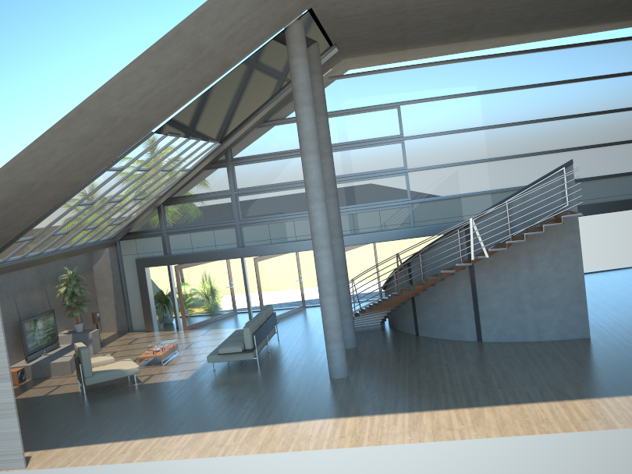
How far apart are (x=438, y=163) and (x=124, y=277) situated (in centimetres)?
1020

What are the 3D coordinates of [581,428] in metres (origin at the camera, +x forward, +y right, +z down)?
(9.61, 3.67, 2.64)

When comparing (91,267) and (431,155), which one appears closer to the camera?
(431,155)

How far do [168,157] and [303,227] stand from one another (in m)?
5.01

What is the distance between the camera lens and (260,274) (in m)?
19.8

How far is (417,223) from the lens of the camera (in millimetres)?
19444

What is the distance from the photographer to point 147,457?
10.6 metres

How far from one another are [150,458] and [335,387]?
3.81 m

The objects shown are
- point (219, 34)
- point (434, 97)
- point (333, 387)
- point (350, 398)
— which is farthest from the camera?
point (434, 97)

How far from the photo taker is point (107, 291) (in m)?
21.7

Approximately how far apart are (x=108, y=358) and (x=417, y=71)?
436 inches

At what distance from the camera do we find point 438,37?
17.7 m

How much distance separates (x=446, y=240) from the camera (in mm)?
15079

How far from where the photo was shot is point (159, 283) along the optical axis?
111 ft

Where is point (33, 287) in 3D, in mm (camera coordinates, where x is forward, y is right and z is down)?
(18296, -7523, 1338)

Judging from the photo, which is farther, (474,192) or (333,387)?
(474,192)

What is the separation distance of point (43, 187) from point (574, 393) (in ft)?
31.8

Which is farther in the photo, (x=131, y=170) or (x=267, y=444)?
(x=131, y=170)

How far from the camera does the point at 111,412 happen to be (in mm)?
13188

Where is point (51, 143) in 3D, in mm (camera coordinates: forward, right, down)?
(10693, -4105, -1462)

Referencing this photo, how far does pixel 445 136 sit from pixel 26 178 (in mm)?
11615

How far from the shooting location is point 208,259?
66.2ft

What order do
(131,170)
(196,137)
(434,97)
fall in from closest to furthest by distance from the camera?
(131,170) < (196,137) < (434,97)
